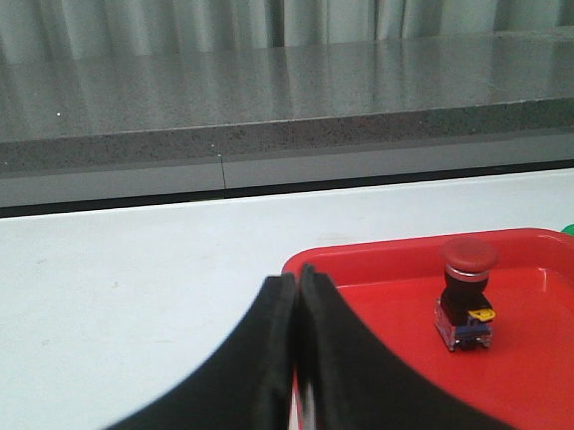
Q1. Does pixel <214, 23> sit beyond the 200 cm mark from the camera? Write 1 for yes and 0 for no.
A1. 0

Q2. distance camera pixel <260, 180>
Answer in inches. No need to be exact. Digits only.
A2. 25

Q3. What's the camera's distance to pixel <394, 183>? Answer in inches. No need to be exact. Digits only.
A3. 25

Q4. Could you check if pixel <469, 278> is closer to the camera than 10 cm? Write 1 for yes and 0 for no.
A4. 0

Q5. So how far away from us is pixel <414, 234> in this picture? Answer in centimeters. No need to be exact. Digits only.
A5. 53

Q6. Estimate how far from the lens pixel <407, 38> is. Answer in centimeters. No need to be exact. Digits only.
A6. 111

